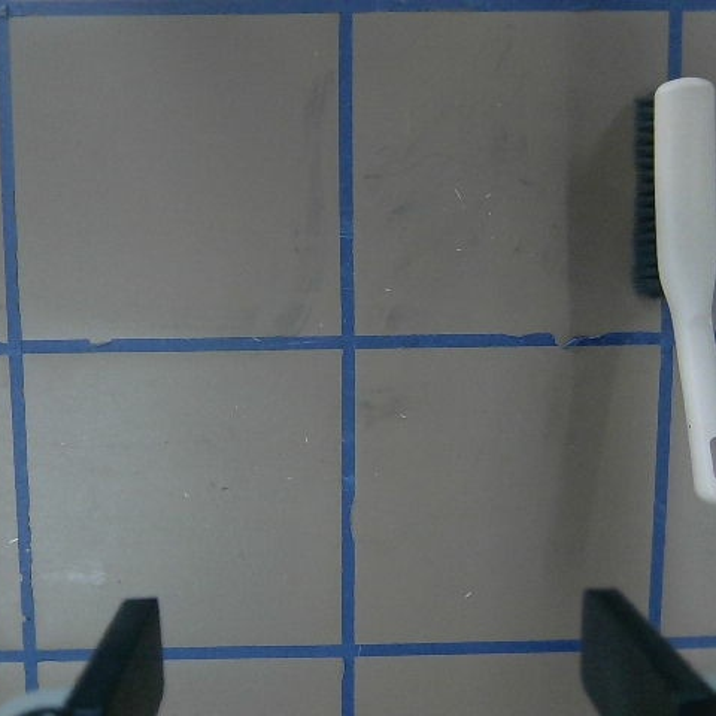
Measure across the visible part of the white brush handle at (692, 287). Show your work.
True span ~ 26.8 cm
Endpoints: (680, 80), (706, 498)
Span in the image = sqrt((706 - 680)**2 + (498 - 80)**2) = 419 px
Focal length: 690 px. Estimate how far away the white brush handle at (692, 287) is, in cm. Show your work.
Distance = focal length * true span / span in the image = 690 * 26.8 / 419 = 44.1 cm
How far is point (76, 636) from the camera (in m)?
0.53
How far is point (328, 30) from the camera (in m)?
0.48
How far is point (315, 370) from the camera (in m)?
0.51
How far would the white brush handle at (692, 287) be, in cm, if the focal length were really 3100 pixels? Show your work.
Distance = focal length * true span / span in the image = 3100 * 26.8 / 419 = 198.3 cm
